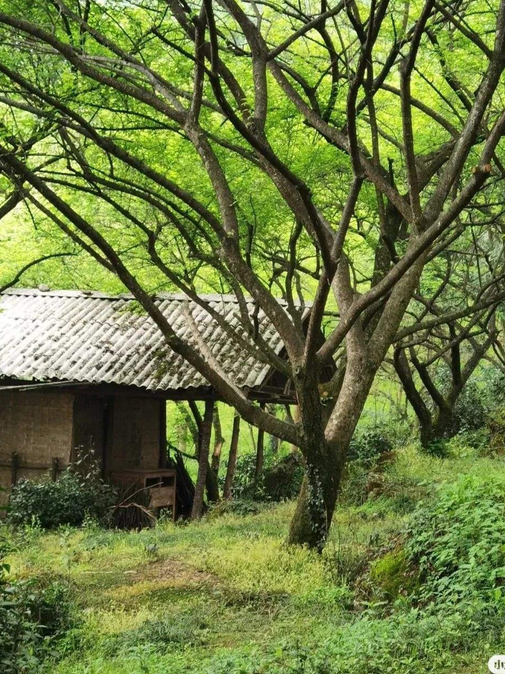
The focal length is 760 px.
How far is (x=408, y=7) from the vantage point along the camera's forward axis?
9.10m

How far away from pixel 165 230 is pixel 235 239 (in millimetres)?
6460

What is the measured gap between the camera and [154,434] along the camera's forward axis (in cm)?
1731

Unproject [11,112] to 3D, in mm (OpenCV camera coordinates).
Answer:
(-2860, -2668, 9023)

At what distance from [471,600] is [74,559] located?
18.2 feet

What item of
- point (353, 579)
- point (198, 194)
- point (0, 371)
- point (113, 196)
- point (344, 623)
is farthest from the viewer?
point (0, 371)

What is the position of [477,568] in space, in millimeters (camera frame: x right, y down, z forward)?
(1837, 1889, 6231)

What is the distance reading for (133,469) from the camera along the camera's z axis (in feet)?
54.0

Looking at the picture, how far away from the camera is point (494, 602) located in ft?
18.7

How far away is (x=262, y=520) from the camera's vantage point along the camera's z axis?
485 inches

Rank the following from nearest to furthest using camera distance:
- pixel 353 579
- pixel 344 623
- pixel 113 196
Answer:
pixel 344 623, pixel 353 579, pixel 113 196

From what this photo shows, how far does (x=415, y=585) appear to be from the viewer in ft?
22.4

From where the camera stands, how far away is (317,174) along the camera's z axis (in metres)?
10.7

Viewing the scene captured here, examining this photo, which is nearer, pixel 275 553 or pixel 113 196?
pixel 275 553

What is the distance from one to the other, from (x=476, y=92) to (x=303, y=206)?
2.38 metres

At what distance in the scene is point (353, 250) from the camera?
1770cm

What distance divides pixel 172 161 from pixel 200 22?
13.1ft

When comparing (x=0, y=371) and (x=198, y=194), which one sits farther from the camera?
(x=0, y=371)

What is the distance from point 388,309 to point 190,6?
430cm

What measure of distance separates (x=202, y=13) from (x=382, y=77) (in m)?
2.27

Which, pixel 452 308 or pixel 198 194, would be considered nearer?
pixel 198 194

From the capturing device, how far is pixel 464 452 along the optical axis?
1483cm

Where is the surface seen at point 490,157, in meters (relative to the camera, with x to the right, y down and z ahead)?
(2.03, -1.53, 6.44)
